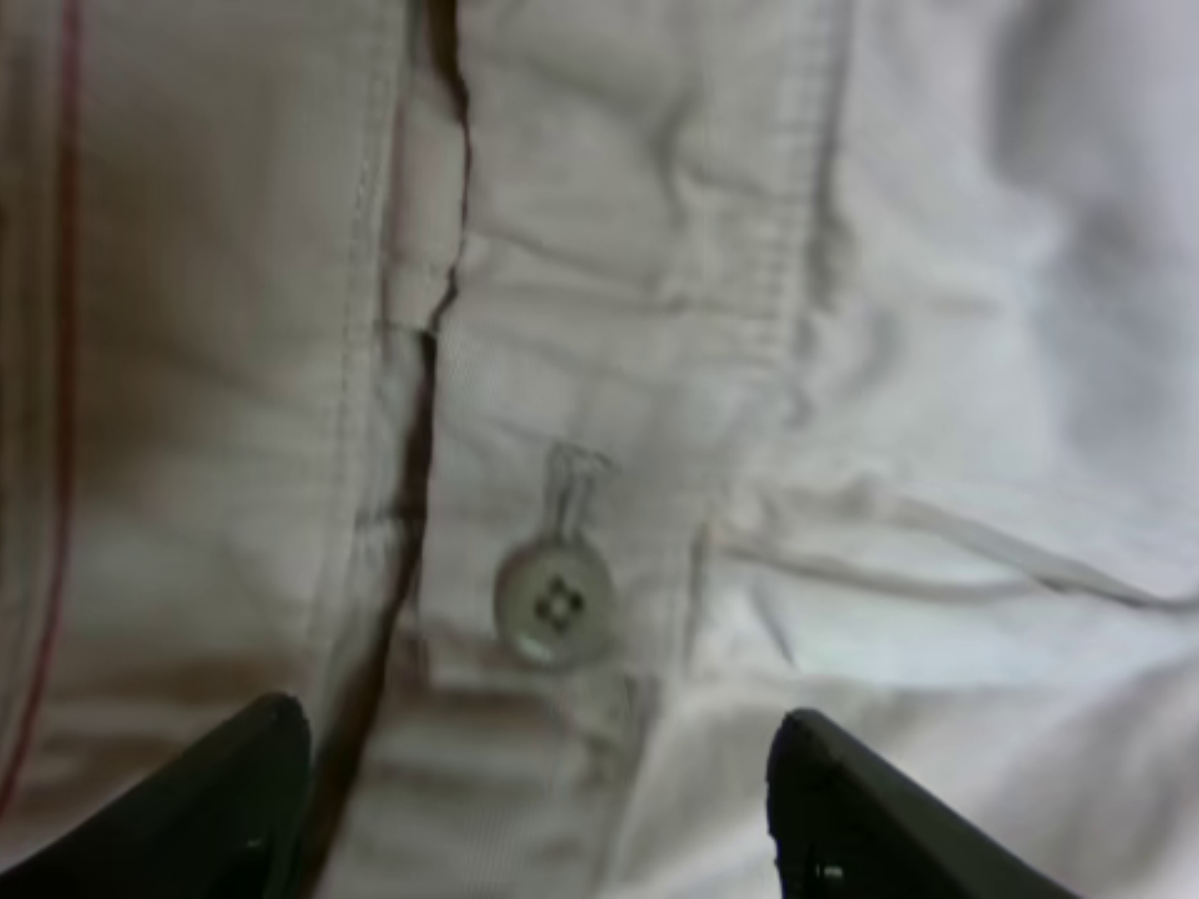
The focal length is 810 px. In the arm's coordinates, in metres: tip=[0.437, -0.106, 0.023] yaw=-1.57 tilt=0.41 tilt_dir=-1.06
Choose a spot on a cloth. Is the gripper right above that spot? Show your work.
Cloth: at (873, 260)
Where the gripper would land: (468, 629)
Gap right in the picture: about 0.064 m
Gap up in the picture: about 0.054 m
Picture right, in the arm's axes = (cos(yaw), sin(yaw)) = (cos(-1.57), sin(-1.57)) = (0.001, -1.000)
Picture up, in the arm's axes = (-sin(yaw), cos(yaw)) = (1.000, 0.001)
Move = gap right * picture right + gap up * picture up = 0.064 * (0.001, -1.000) + 0.054 * (1.000, 0.001) = (0.054, -0.064) m
Goal = tip + move = (0.437, -0.106) + (0.054, -0.064) = (0.491, -0.170) m
Distance to move = sqrt(0.054^2 + (-0.064)^2) = 0.084 m
Lined up (within 0.02 m)? 0.084 >= 0.02, so no
